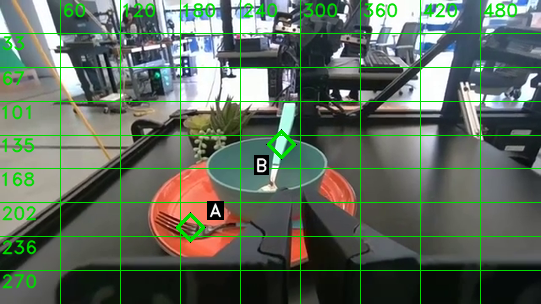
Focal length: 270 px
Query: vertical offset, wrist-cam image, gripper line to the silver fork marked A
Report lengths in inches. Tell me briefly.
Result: About 5.4 in down.
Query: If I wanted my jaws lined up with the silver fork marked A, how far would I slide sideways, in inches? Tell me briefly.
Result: Maybe 4.3 in to the left.
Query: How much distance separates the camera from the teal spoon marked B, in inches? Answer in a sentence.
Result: It's about 15.6 in away.
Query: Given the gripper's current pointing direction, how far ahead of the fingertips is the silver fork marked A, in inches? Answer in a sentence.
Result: The silver fork marked A is 7.1 in ahead.
